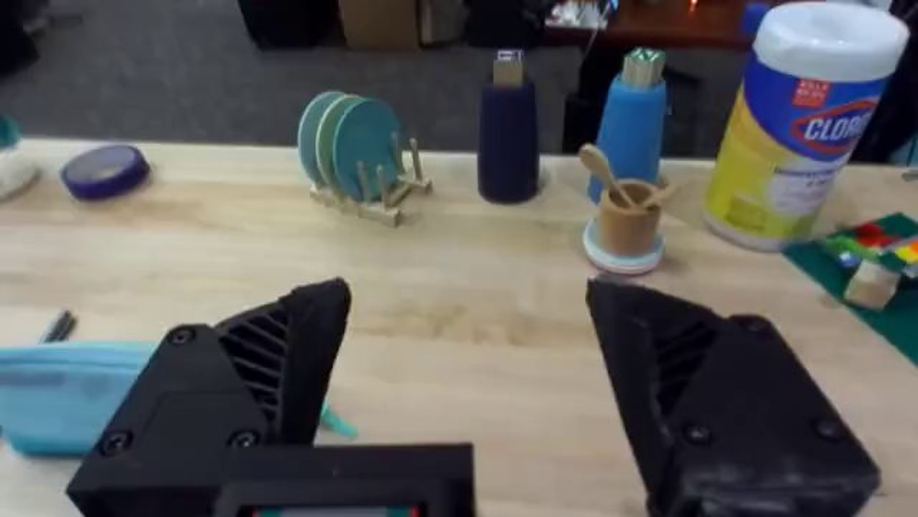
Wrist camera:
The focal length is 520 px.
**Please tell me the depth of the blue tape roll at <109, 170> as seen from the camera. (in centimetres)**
67.4 centimetres

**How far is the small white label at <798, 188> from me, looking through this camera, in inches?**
19.2 inches

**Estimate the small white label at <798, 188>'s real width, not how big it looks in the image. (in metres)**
0.053 metres

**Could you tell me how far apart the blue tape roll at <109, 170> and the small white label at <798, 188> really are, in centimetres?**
79.1 centimetres

